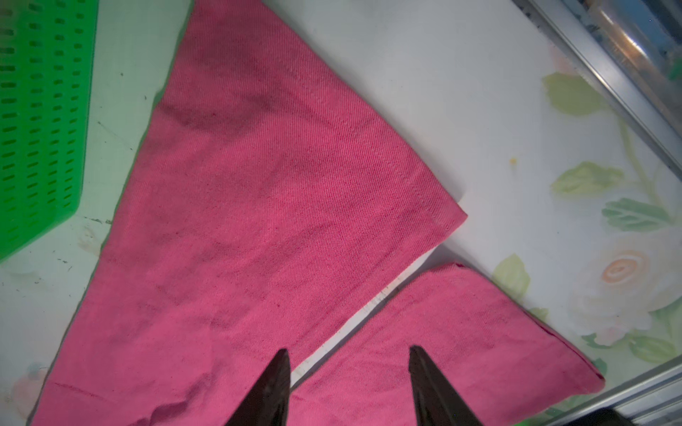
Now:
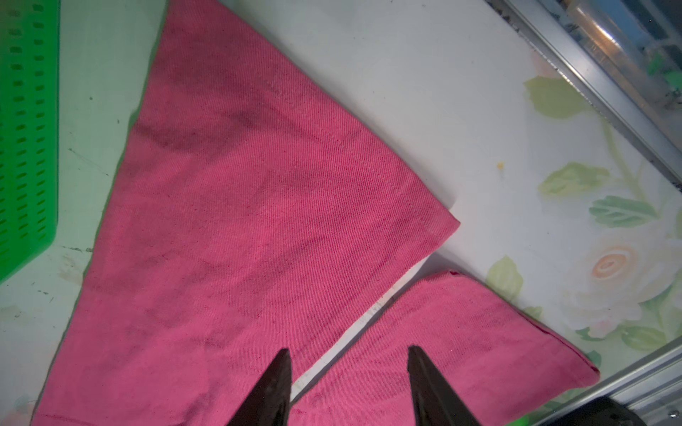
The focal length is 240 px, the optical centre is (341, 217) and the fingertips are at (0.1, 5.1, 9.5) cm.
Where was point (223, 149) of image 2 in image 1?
[241, 130]
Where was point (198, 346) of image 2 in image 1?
[204, 325]
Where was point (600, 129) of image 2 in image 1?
[617, 129]
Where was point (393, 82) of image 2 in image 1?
[409, 73]
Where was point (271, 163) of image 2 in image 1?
[285, 147]
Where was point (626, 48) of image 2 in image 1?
[647, 52]
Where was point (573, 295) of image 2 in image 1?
[581, 299]
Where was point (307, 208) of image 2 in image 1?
[318, 193]
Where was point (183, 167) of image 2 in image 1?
[201, 147]
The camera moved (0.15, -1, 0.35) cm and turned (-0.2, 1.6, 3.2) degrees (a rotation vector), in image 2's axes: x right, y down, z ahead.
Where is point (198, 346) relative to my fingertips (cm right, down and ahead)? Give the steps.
In image 1: (204, 325)
Lens distortion: small, but non-square pixels can throw off triangulation
Depth by eye ≈ 23.8 cm
Right of the camera ≈ -14.3 cm
Down from the camera ≈ 11.9 cm
Offset = (right, down, depth) - fingertips = (-14.3, 11.9, 23.8) - (0.1, 5.1, 9.5) = (-14.4, 6.8, 14.3) cm
Is that point where the fingertips would close? no
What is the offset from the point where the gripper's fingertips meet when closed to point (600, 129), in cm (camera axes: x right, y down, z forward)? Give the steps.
In image 1: (617, 129)
Lens distortion: small
Without the rotation = (617, 129) rotated by (0.2, -1.6, -3.2) degrees = (597, 116)
Shift in y = 116 - 129 = -13 px
Pixels from centre = 116 - 217 = -101 px
Depth = (focal length × move down - pixels from centre × move ahead) / shift = (240 × (-1) - (-101) × 0.35) / (-13) = (-240 - (-35.35)) / (-13) = -204.65 / (-13) = 15.7 cm
Right of the camera ≈ 17.1 cm
Down from the camera ≈ -5.5 cm
Offset = (right, down, depth) - fingertips = (17.1, -5.5, 15.7) - (0.1, 5.1, 9.5) = (17.0, -10.6, 6.2) cm
Is that point where the fingertips would close? no
